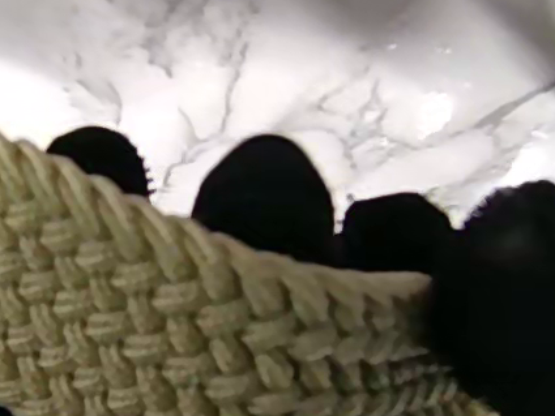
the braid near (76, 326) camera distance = 3 inches
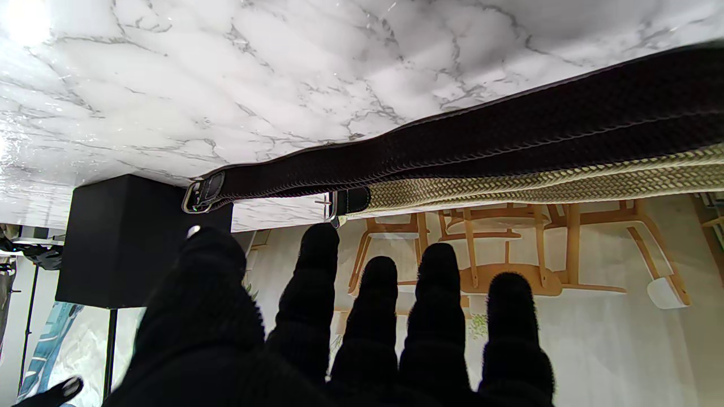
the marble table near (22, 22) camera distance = 5 inches
